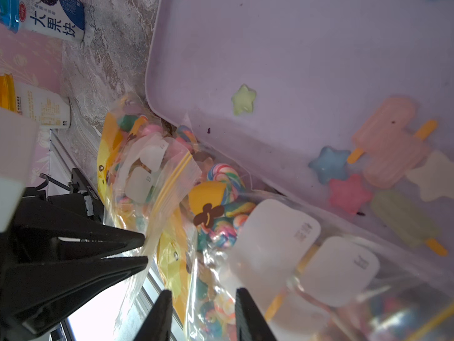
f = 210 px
Could you work out how far sideways the hand needs to shift to line up with the lilac tray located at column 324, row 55?
=> Right by 2.9 in.
sideways offset the ziploc bag located at column 359, row 307 vs gripper
=> Right by 2.4 in.
In the direction the gripper is pointing, how far off is the lilac tray?
=> 3.2 in.
